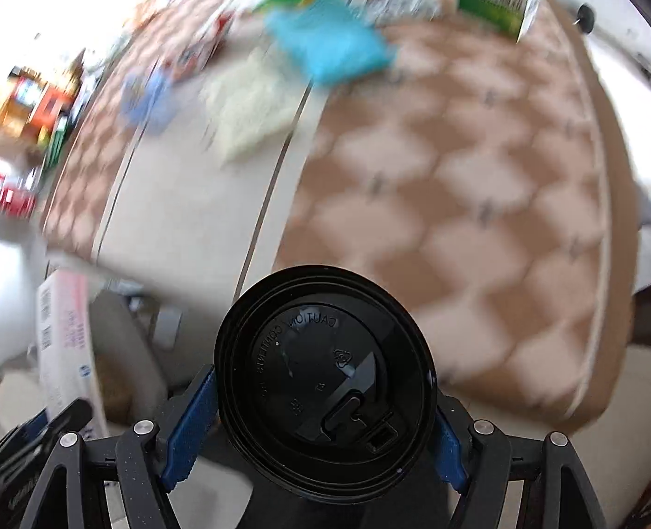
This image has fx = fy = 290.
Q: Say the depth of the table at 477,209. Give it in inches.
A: 7.4 in
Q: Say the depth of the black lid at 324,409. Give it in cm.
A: 8.7 cm
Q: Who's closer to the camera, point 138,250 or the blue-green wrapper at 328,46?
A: The blue-green wrapper at 328,46
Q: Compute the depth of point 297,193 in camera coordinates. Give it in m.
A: 0.224 m
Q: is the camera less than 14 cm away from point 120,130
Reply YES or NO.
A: NO
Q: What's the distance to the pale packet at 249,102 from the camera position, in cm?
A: 25.5 cm
